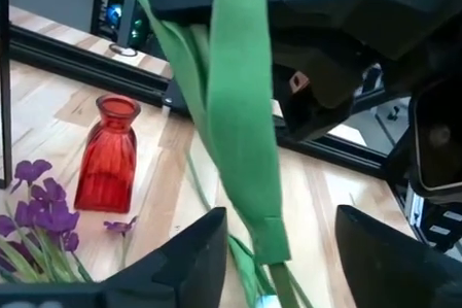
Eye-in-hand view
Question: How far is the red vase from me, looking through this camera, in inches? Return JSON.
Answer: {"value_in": 12.0}

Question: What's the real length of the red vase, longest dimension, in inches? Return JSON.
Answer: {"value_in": 4.5}

